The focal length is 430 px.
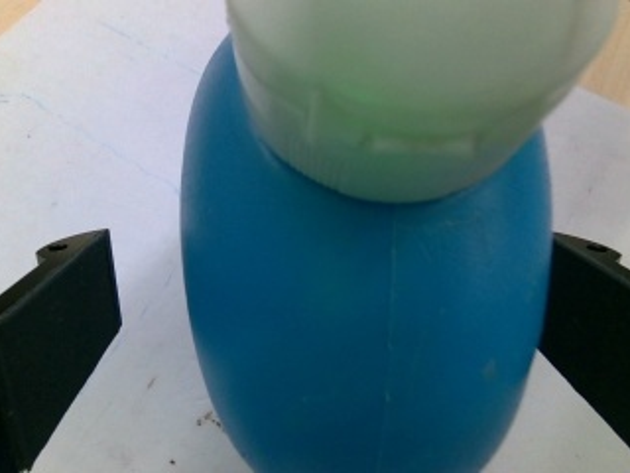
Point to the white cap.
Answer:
(412,89)

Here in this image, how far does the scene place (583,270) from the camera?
0.290ft

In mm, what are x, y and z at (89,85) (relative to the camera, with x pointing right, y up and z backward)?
(-142, 95, -257)

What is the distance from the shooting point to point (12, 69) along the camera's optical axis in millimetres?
258

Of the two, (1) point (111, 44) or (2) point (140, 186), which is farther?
(1) point (111, 44)

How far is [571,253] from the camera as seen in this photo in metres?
0.09

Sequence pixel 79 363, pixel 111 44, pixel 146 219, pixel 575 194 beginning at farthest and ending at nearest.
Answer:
pixel 111 44 > pixel 575 194 > pixel 146 219 > pixel 79 363

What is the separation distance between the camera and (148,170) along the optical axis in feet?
0.78

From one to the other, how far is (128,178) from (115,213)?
23 millimetres

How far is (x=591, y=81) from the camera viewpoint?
0.29 meters

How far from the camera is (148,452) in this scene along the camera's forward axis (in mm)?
185

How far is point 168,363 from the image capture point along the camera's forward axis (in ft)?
0.66

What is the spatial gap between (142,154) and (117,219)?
0.04 m

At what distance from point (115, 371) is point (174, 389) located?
0.03 meters

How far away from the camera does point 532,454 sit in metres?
0.20

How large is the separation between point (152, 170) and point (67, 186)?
4.8 centimetres

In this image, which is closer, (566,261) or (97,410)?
(566,261)

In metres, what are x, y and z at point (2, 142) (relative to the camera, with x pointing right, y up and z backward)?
(-0.186, 0.056, -0.238)
